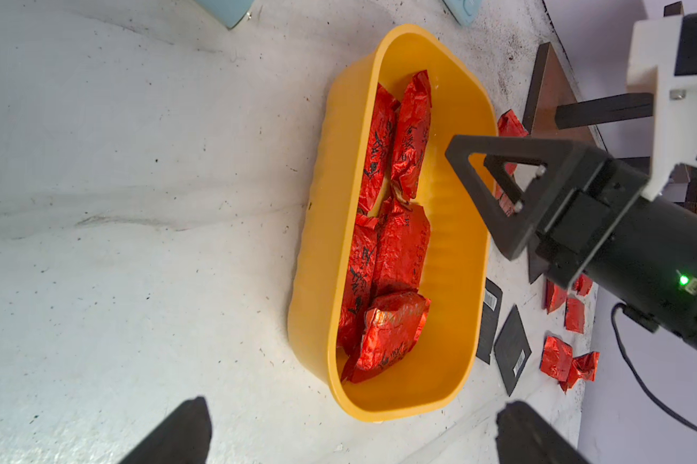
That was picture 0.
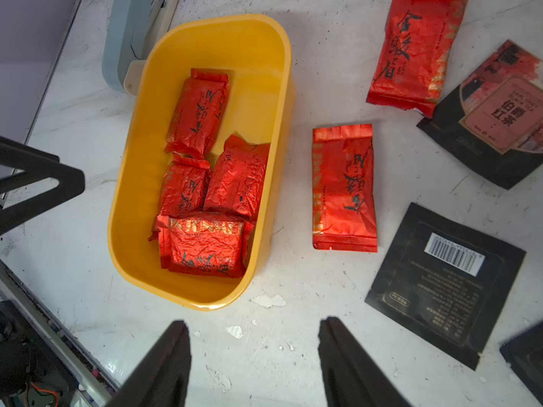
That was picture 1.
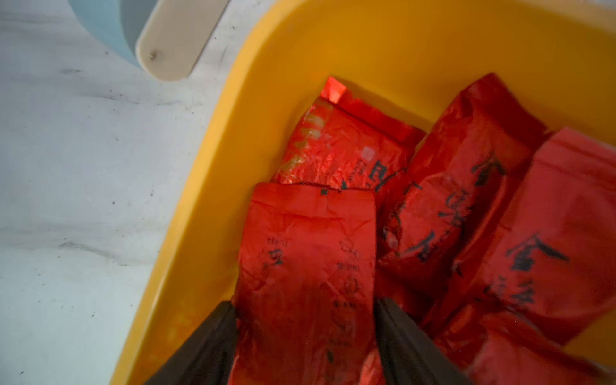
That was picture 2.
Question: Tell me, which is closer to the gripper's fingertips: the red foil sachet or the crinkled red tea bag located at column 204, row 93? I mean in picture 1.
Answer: red foil sachet

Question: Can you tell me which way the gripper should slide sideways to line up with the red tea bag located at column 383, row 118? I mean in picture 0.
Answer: right

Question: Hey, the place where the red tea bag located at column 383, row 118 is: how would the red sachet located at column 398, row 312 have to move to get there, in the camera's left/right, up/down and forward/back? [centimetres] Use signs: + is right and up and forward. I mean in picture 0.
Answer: (-0.9, 13.6, 1.9)

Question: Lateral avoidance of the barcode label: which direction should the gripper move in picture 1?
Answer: left

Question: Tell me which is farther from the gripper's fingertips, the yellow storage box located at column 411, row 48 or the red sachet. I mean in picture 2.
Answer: yellow storage box

